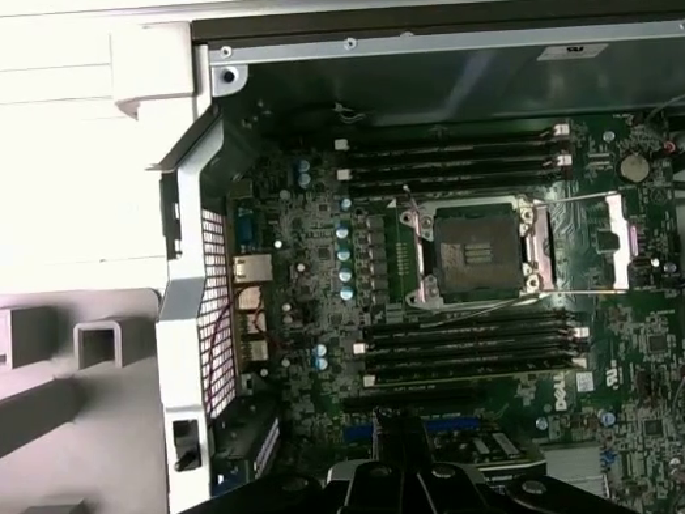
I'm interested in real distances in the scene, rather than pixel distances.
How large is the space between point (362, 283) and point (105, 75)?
0.789ft

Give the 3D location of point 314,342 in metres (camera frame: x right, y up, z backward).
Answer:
(-0.019, -0.058, -0.354)

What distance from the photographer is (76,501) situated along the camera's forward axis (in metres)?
0.37

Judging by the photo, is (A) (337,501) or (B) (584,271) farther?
(B) (584,271)

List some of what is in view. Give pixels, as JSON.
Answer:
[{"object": "thin wire lever", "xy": [578, 291]}]

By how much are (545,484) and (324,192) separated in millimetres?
271

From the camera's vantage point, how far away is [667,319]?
0.35m

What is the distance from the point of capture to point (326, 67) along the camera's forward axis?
22.2cm

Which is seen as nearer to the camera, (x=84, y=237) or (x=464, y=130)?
(x=464, y=130)

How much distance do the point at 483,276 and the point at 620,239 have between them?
0.09 meters

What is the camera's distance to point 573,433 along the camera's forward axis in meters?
0.35

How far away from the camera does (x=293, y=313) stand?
353 millimetres

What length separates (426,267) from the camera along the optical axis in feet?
1.15

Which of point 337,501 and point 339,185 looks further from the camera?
point 339,185

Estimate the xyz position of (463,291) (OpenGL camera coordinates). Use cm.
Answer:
(8.2, -2.3, -35.0)

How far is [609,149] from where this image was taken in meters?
0.35

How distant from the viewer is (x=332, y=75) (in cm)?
23.6

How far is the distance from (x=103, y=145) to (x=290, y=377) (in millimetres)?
214
